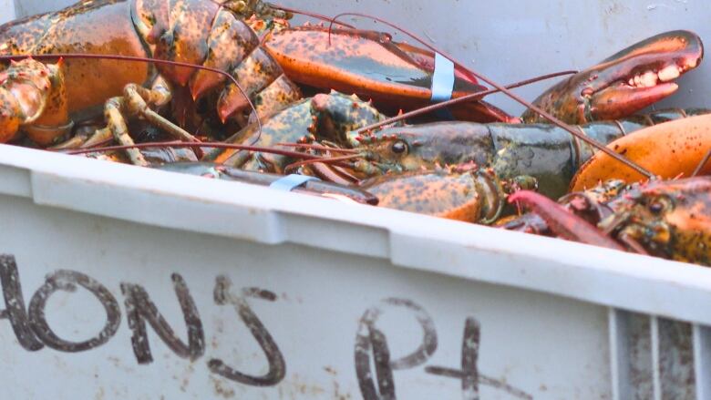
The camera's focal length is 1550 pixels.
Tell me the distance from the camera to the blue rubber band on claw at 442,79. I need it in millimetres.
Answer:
1090
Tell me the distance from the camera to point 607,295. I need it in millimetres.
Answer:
682
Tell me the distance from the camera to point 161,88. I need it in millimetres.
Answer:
1111
